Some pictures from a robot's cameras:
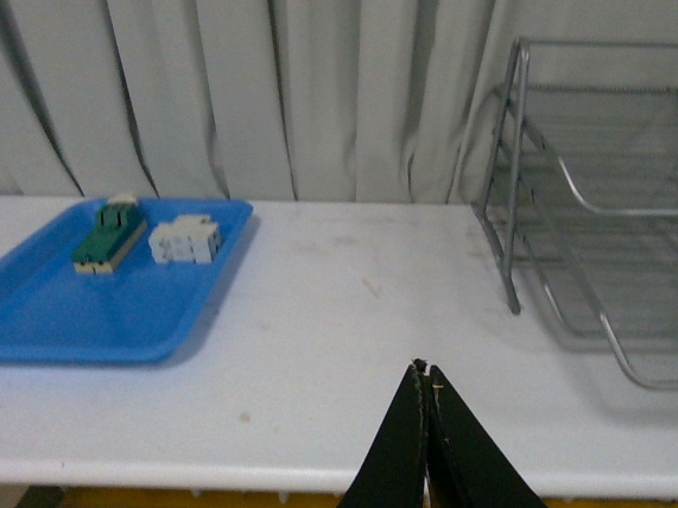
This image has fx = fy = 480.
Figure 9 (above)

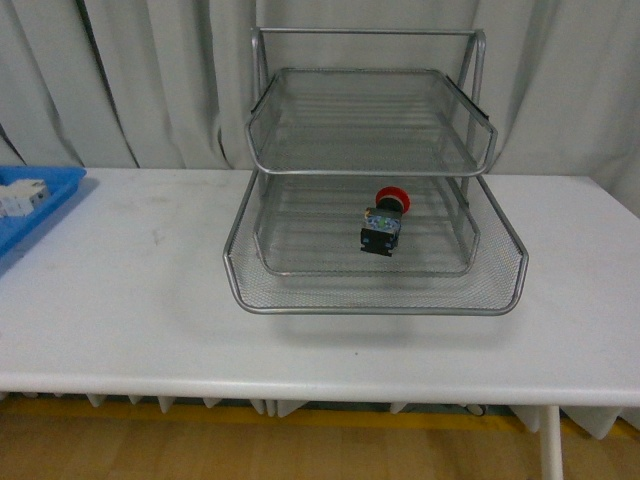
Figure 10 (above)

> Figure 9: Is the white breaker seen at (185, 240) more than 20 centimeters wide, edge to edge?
no
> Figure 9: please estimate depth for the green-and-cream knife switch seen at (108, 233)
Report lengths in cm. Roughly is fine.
approx. 61 centimeters
